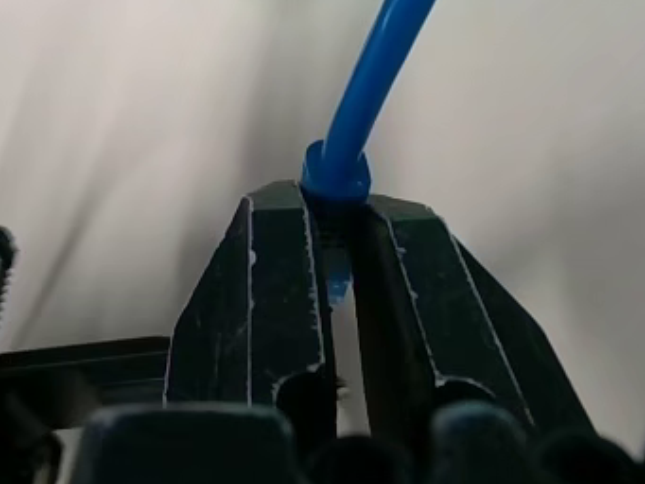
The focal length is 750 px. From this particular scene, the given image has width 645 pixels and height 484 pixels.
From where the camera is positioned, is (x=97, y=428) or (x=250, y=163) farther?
(x=250, y=163)

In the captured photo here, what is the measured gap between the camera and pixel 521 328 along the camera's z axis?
3.03 inches

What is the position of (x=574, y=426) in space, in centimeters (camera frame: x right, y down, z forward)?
(2.3, 1.7, 7.0)

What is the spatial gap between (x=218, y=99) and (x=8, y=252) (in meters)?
0.09

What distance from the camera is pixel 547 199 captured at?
0.16 m

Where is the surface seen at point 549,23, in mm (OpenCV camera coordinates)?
(51, -49, 169)

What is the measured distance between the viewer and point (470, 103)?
175 mm

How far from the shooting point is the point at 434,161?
176 mm

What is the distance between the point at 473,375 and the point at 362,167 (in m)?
0.04

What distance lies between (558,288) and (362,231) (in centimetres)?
6.1

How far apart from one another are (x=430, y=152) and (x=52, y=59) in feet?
0.66

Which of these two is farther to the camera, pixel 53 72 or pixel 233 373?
pixel 53 72

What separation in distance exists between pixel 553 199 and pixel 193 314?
0.10 meters

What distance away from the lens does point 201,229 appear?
0.22 metres

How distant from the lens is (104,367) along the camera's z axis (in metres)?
0.16

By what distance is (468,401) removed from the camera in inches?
2.76

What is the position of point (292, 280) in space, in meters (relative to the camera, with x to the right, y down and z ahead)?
(-0.003, 0.004, 0.076)

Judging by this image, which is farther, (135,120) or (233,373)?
(135,120)

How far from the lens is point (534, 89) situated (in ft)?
0.54

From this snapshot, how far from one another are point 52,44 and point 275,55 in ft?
0.46

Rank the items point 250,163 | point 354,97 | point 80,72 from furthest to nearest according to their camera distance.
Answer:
1. point 80,72
2. point 250,163
3. point 354,97

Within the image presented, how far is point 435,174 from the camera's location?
17.4 centimetres

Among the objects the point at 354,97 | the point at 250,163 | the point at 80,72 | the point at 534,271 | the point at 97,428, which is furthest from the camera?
the point at 80,72
